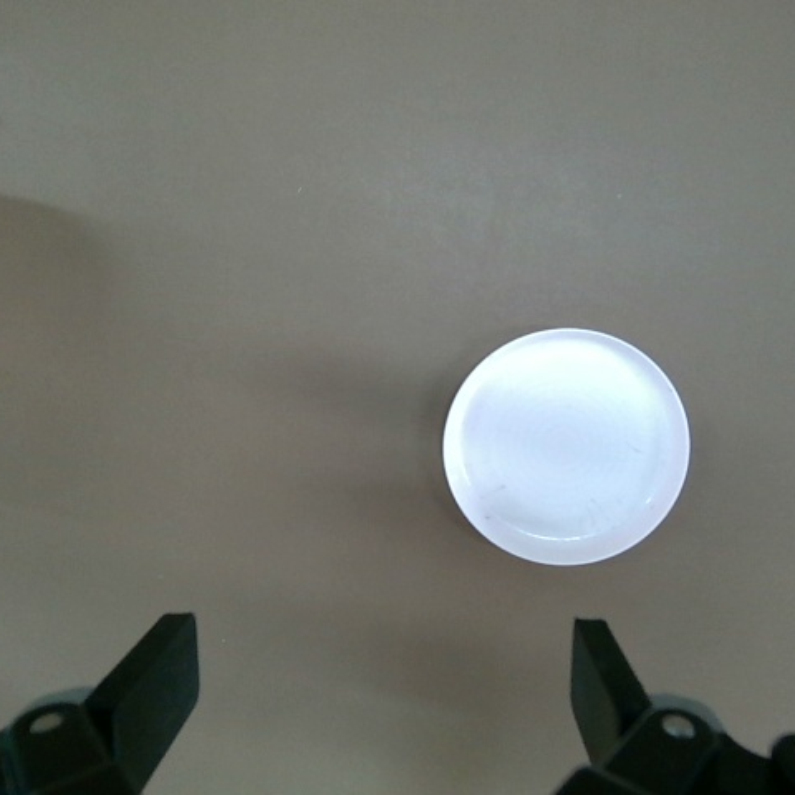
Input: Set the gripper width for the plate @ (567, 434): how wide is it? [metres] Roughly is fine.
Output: 0.19
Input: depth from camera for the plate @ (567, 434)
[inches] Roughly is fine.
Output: 20
